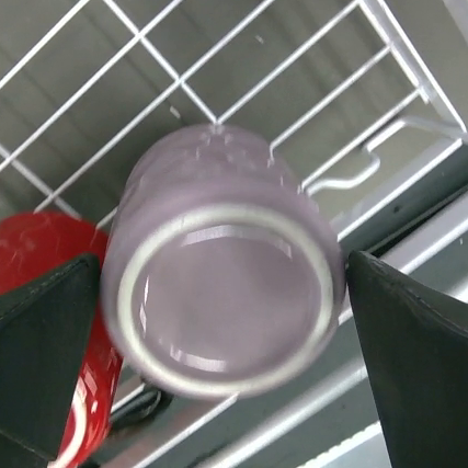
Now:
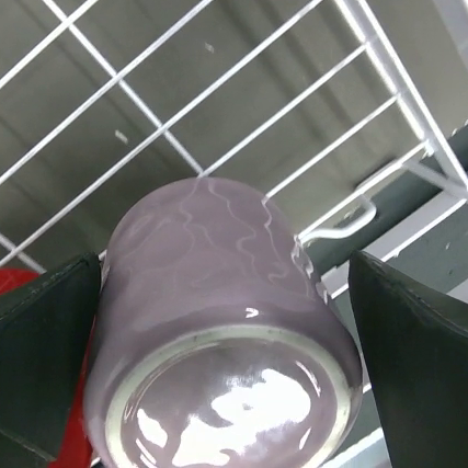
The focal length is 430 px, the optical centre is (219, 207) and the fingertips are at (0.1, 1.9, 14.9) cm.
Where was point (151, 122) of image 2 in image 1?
[169, 75]
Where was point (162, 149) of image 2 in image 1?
[179, 101]
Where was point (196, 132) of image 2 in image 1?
[210, 81]
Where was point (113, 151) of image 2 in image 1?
[132, 107]
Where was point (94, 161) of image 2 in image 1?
[115, 117]
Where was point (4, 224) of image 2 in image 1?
[43, 170]
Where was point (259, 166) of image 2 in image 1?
[266, 114]
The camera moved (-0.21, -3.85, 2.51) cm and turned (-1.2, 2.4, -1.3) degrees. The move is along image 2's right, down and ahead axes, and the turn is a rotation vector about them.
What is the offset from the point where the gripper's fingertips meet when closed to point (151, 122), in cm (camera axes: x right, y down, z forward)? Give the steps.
Match in image 1: (169, 75)
Lens distortion: small
With the camera's turn undone = (169, 75) rotated by (1.2, -2.4, 1.3) degrees = (153, 63)
Shift in y = 63 - 122 = -59 px
Pixels from centre = 63 - 207 = -144 px
Depth = (focal length × move down - pixels from centre × move ahead) / shift = (430 × (-3.85) - (-144) × 2.51) / (-59) = (-1655.5 - (-361.44)) / (-59) = -1294.06 / (-59) = 21.9 cm
Right of the camera = (x - centre x) × depth / focal length = (151 - 219) × 21.9 / 430 = -3.5 cm
Down from the camera = (y - centre y) × depth / focal length = (122 - 207) × 21.9 / 430 = -4.3 cm
Offset = (right, down, depth) - fingertips = (-3.5, -4.3, 21.9) - (0.1, 1.9, 14.9) = (-3.6, -6.2, 7.0) cm
Between the fingers? no
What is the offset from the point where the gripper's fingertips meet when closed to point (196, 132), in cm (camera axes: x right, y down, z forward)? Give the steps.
Match in image 1: (210, 81)
Lens distortion: small
With the camera's turn undone = (210, 81) rotated by (1.2, -2.4, 1.3) degrees = (195, 71)
Shift in y = 71 - 132 = -61 px
Pixels from centre = 71 - 207 = -136 px
Depth = (focal length × move down - pixels from centre × move ahead) / shift = (430 × (-3.85) - (-136) × 2.51) / (-61) = (-1655.5 - (-341.36)) / (-61) = -1314.14 / (-61) = 21.5 cm
Right of the camera = (x - centre x) × depth / focal length = (196 - 219) × 21.5 / 430 = -1.1 cm
Down from the camera = (y - centre y) × depth / focal length = (132 - 207) × 21.5 / 430 = -3.8 cm
Offset = (right, down, depth) - fingertips = (-1.1, -3.8, 21.5) - (0.1, 1.9, 14.9) = (-1.2, -5.7, 6.6) cm
Between the fingers? no
